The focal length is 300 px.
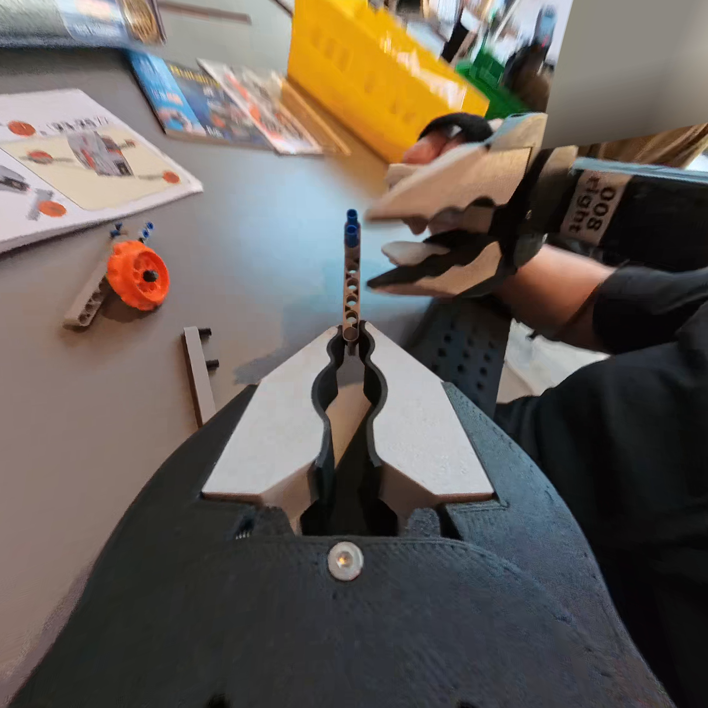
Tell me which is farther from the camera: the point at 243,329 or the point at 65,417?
the point at 243,329

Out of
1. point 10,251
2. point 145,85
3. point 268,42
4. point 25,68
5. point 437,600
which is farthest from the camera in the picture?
point 268,42

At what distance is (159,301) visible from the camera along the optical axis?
0.186 metres

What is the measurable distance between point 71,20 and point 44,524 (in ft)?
1.218

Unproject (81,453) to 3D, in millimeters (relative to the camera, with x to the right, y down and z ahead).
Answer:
(-131, 48, 143)

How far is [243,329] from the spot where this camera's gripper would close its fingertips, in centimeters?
10.1

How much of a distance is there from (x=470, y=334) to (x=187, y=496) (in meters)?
0.290

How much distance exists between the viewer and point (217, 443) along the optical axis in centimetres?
7.6

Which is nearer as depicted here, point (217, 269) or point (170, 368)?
point (170, 368)

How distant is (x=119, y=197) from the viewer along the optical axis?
0.718ft

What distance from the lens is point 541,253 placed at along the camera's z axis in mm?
334

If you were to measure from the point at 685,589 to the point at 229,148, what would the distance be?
0.465 meters

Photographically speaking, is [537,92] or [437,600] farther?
[537,92]

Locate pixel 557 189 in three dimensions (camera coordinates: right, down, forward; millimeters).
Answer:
(128, -104, 187)

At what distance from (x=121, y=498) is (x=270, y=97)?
0.479m

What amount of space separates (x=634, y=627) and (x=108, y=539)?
25.6 centimetres

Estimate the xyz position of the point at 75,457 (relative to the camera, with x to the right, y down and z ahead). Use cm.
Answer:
(-13.3, 4.9, 14.2)

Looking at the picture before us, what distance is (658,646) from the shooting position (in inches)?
5.50

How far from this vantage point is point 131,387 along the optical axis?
6.53 inches

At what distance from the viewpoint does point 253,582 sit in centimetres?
4.8

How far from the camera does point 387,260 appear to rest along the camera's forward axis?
13.32 inches

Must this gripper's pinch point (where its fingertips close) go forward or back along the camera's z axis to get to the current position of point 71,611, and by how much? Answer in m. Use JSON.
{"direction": "back", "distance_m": 0.034}

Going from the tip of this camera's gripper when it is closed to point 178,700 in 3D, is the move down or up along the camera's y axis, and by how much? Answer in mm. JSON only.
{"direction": "down", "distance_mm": 58}

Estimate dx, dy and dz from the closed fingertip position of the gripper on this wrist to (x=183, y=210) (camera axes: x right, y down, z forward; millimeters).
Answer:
(-139, -103, 90)

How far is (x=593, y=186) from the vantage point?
0.183 meters

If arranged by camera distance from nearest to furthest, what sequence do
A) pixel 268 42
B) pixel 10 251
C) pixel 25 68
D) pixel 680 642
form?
pixel 680 642
pixel 10 251
pixel 25 68
pixel 268 42

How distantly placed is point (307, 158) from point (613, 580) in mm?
463
